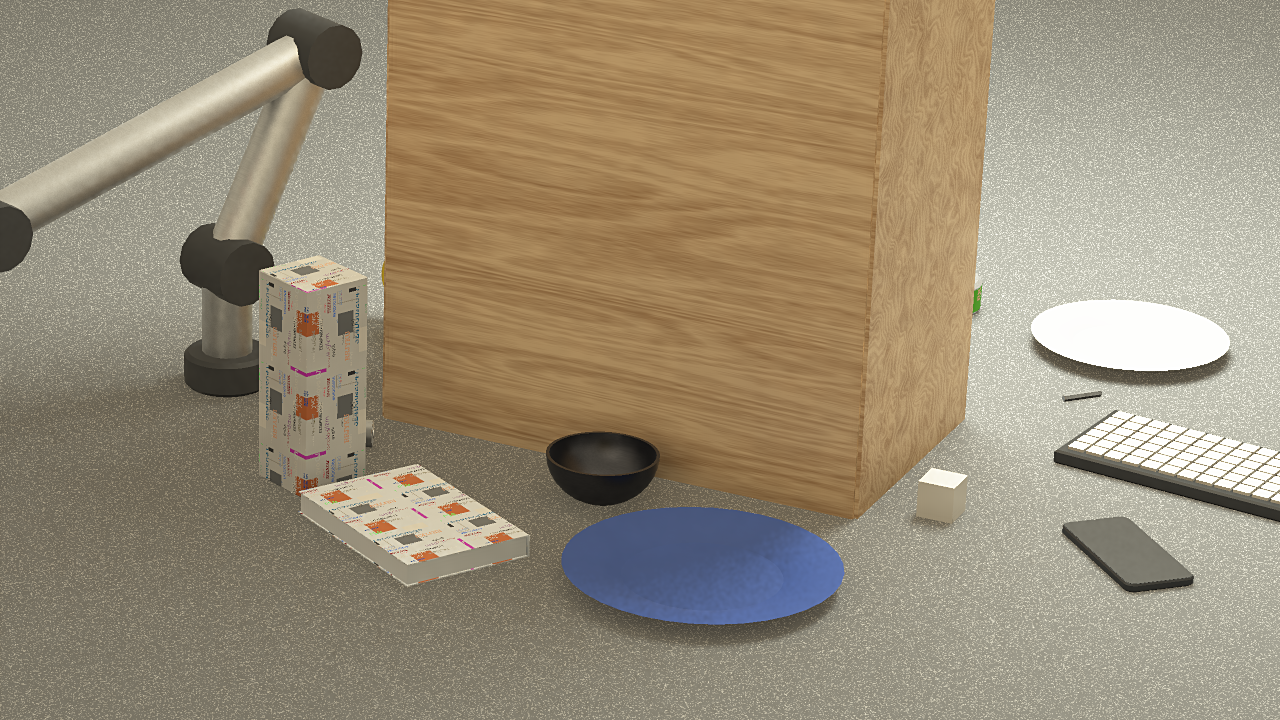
**Question:** distance from camera to the plate at (x=1130, y=335)? Report lengths in metres.
**Answer:** 3.99 m.

**Question:** The surface at (x=281, y=251) — depth? Report lengths in metres.
**Answer:** 4.15 m.

**Question:** Find the distance between the box at (x=312, y=373) and the camera. Report lengths in metres.
**Answer:** 3.49 m.

**Question:** Taking depth into account, what's the distance between the cube at (x=941, y=495) and the box at (x=312, y=373)? Report lengths in metres.
**Answer:** 0.58 m.

**Question:** Measure how far the surface at (x=281, y=251) and the plate at (x=1130, y=335) are from each other. Report lengths in metres.
**Answer:** 0.91 m.

**Question:** Do you think the surface at (x=454, y=264) or the surface at (x=74, y=26) is closer to the camera?
**Answer:** The surface at (x=454, y=264).

**Question:** What's the as-the-crow-flies distance from the surface at (x=454, y=264) to the surface at (x=826, y=41)? Report lengths in metres.
**Answer:** 0.46 m.

